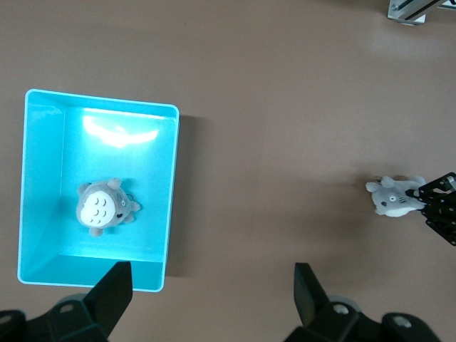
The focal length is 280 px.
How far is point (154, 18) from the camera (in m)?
0.530
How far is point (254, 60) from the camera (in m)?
0.552
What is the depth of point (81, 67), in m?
0.528
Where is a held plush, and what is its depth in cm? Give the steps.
Location: (387, 197)
Opposite edges: (395, 179), (395, 216)
Apparent span = 216 - 179 = 37 px
Actual span: about 7.2 cm
Depth = focal length * actual span / apparent span = 280 * 7.2 / 37 = 54.5 cm
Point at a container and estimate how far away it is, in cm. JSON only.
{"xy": [46, 178], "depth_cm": 50.0}
